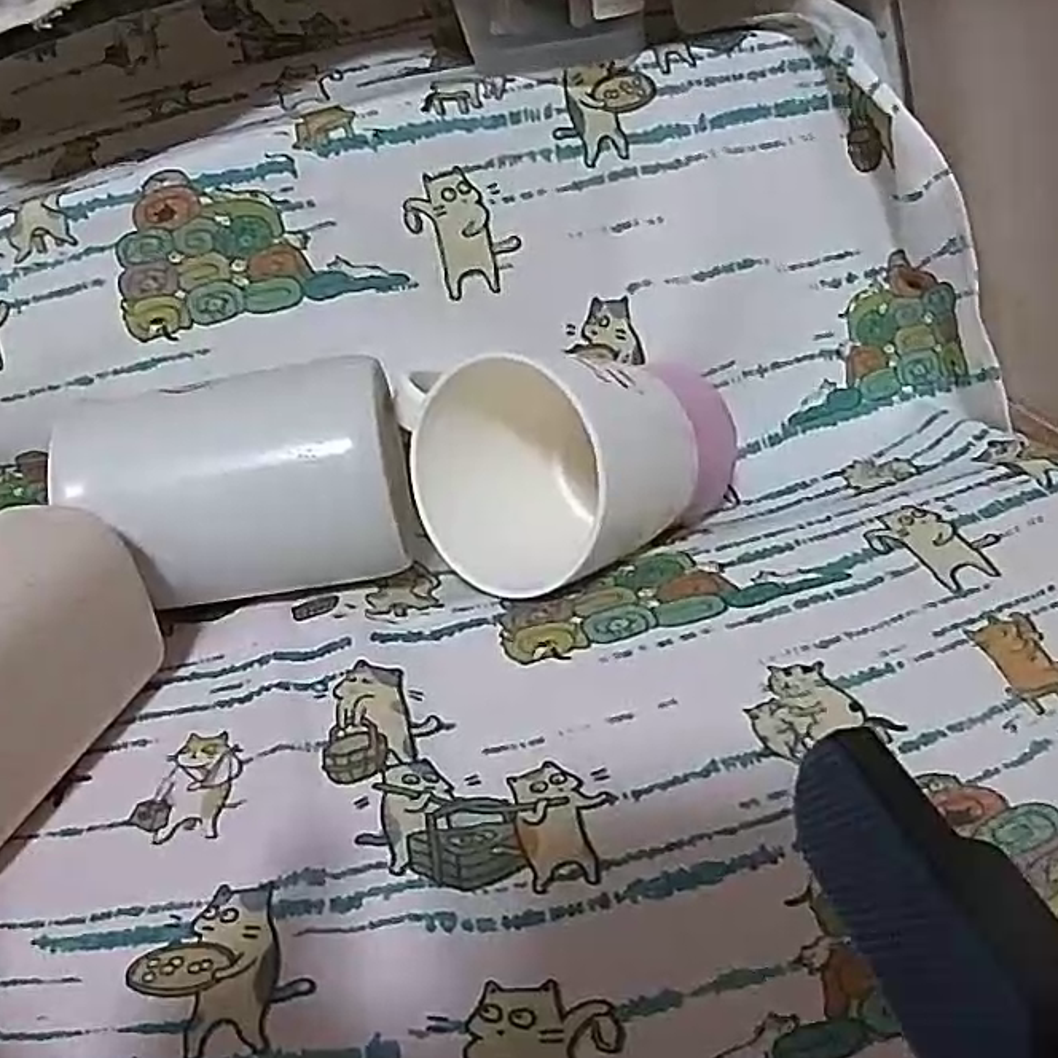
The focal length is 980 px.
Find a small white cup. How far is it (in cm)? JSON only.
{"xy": [246, 486], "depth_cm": 30.6}
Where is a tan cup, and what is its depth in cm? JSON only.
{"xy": [24, 638], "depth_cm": 25.5}
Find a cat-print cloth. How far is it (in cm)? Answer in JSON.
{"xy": [413, 1047], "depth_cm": 16.9}
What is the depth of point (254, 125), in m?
0.374
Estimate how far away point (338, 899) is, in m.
0.210
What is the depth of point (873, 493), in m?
0.330
